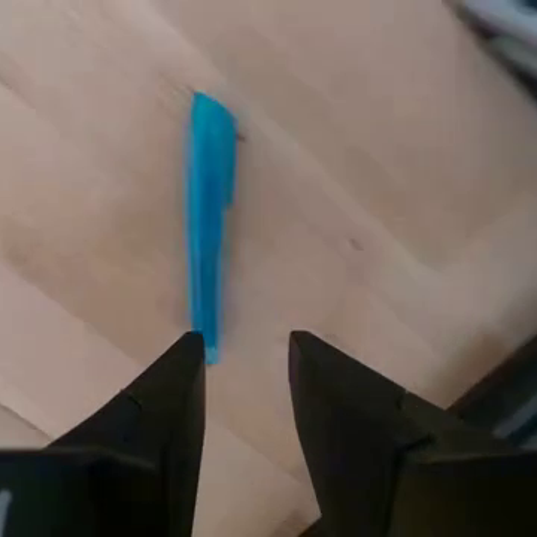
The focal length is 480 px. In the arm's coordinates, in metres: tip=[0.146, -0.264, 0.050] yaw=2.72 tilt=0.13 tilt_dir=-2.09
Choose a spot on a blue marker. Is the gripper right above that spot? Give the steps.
Blue marker: at (211, 209)
Where the gripper would land: (234, 291)
Error right in the picture ≈ -0.008 m
Error up in the picture ≈ 0.028 m
Picture right, in the arm's axes = (cos(yaw), sin(yaw)) = (cos(2.72), sin(2.72)) = (-0.912, 0.409)
Picture up, in the arm's axes = (-sin(yaw), cos(yaw)) = (-0.409, -0.912)
Move = error right · picture right + error up · picture up = -0.008 · (-0.912, 0.409) + 0.028 · (-0.409, -0.912) = (-0.004, -0.029) m
New position = tip + move = (0.146, -0.264) + (-0.004, -0.029) = (0.142, -0.293) m
Distance to move = √((-0.004)² + (-0.029)²) = 0.029 m
Lined up (within 0.02 m)? 0.029 ≥ 0.02, so no
